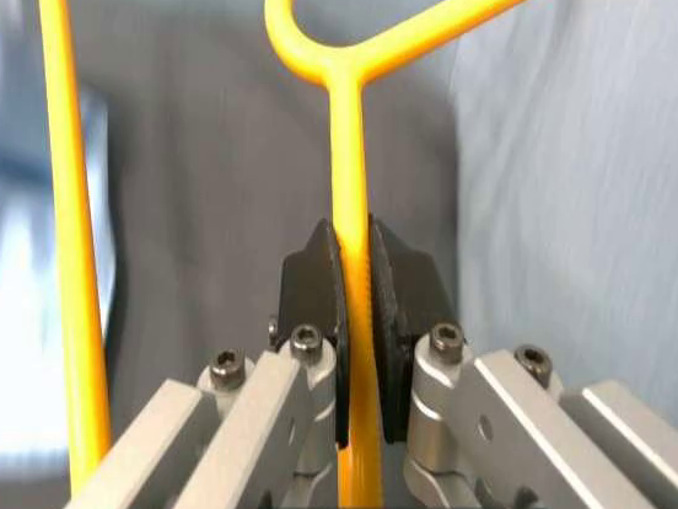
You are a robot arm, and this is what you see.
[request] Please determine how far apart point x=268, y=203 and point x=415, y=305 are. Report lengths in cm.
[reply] 17.6 centimetres or so.
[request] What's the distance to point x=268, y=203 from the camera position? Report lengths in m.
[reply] Approximately 0.262 metres.
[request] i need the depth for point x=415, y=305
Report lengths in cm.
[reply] Depth: 10.2 centimetres.
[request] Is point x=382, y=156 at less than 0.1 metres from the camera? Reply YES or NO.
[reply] NO
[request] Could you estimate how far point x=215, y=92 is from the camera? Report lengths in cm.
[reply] It's about 31.0 centimetres away.
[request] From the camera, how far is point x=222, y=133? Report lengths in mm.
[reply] Maybe 288 millimetres.
